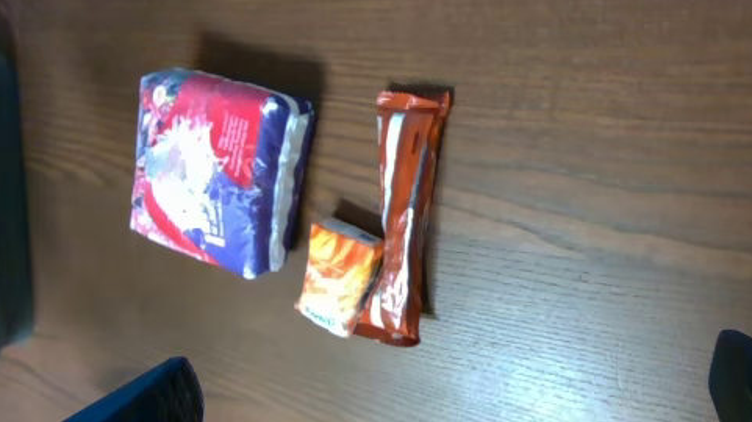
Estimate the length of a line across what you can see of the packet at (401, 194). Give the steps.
Actual size ≈ 17.3 cm
Opposite edges: (382, 342), (414, 95)
Size in pixels = √((414 − 382)² + (342 − 95)²) = 249 px
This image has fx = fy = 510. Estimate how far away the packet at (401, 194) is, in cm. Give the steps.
Distance from the camera = focal length × actual size ÷ size in pixels = 510 × 17.3 ÷ 249 = 35.4 cm
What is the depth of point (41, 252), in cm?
54.3
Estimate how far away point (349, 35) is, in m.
0.361
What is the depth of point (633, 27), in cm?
29.1
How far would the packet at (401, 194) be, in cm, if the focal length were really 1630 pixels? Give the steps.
Distance from the camera = focal length × actual size ÷ size in pixels = 1630 × 17.3 ÷ 249 = 113.2 cm
